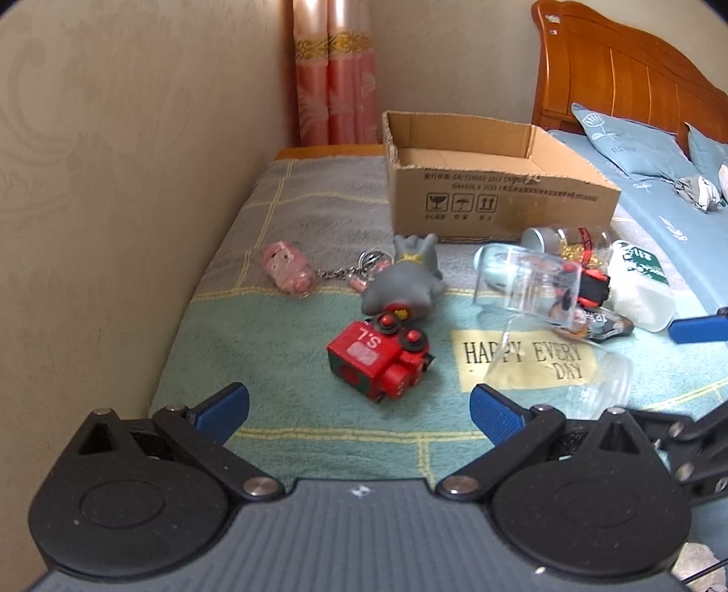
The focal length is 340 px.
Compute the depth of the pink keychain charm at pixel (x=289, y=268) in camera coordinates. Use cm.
26.6 cm
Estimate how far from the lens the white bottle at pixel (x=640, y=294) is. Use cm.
21.9 cm
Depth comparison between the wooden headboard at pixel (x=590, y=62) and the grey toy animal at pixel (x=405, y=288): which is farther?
the wooden headboard
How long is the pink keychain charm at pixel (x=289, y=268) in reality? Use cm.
5.4 cm
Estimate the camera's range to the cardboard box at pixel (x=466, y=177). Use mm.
270 mm
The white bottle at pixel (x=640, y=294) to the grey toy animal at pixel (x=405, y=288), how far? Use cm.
21.3 cm
